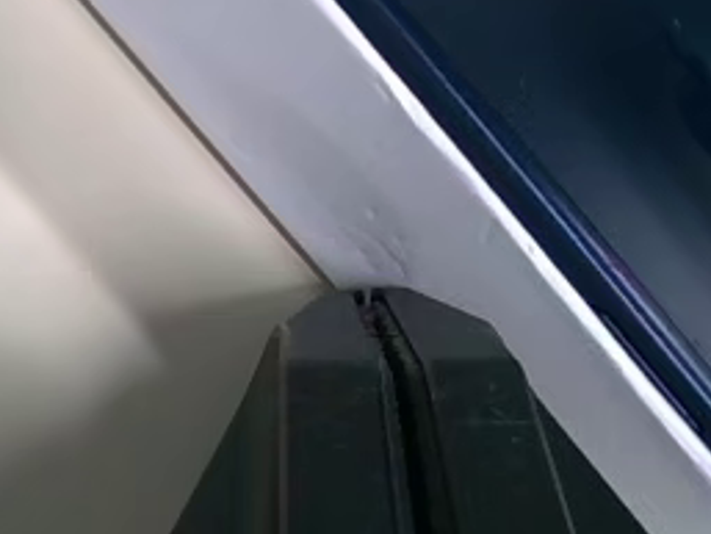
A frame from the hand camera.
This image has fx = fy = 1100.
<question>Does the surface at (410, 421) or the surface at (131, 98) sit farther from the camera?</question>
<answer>surface at (131, 98)</answer>
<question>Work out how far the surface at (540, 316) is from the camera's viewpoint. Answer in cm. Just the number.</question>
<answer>9.3</answer>
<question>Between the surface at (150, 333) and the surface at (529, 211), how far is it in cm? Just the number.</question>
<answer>3.5</answer>
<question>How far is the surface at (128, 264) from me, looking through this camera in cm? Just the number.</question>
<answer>9.6</answer>
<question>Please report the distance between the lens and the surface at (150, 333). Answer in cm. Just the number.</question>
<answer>9.6</answer>
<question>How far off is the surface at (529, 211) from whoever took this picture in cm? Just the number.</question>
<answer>9.4</answer>
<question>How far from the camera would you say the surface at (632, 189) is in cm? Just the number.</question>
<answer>10.4</answer>
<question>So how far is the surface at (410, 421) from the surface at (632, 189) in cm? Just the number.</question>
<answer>4.2</answer>
